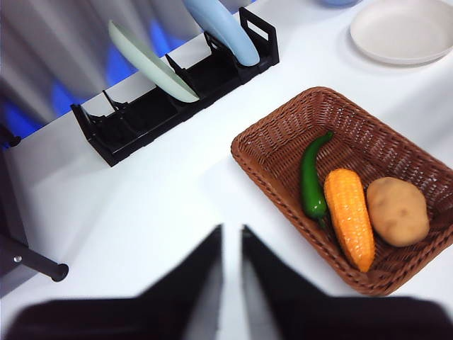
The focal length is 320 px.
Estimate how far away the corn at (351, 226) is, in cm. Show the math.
True span: about 13.0 cm
Edge pixels: (339, 169), (361, 270)
Span in the image = sqrt((361 - 339)^2 + (270 - 169)^2) = 103 px
Distance from the camera = focal length * true span / span in the image = 320 * 13.0 / 103 = 40.4 cm
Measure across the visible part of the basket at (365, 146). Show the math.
True span: about 28.6 cm
Edge pixels: (286, 103), (429, 260)
Span in the image = sqrt((429 - 286)^2 + (260 - 103)^2) = 212 px
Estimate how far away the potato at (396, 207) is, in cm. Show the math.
True span: about 8.3 cm
Edge pixels: (392, 178), (403, 245)
Span in the image = sqrt((403 - 392)^2 + (245 - 178)^2) = 68 px
Distance from the camera = focal length * true span / span in the image = 320 * 8.3 / 68 = 39.1 cm
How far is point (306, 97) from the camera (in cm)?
51.0
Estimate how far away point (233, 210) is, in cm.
50.8
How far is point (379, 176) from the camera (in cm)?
46.5
